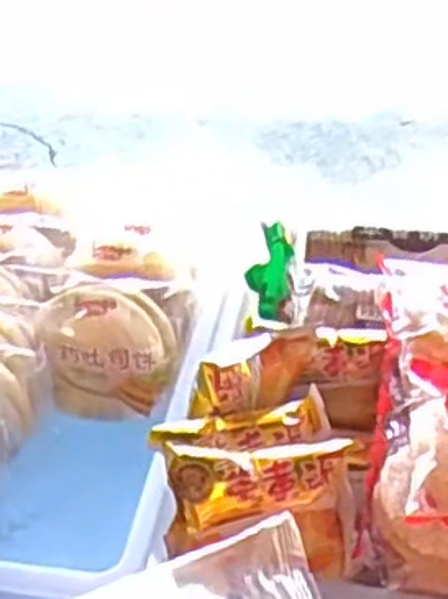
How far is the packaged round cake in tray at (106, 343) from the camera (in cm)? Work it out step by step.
Edge pixels: (37, 338), (178, 338)
Actual size ≈ 9.1 cm
Size in pixels = 178 − 37 = 141 px
Focal length ≈ 1000 px
Depth = focal length × actual size ÷ size in pixels = 1000 × 9.1 ÷ 141 = 64.5 cm
